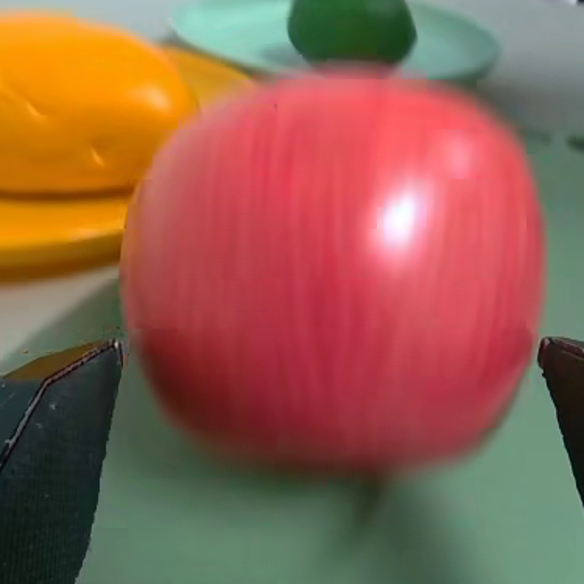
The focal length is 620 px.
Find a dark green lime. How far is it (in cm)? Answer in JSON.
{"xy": [351, 16], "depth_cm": 29.7}
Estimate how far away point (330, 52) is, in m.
0.31
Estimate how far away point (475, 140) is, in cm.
10.0
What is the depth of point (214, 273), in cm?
9.2
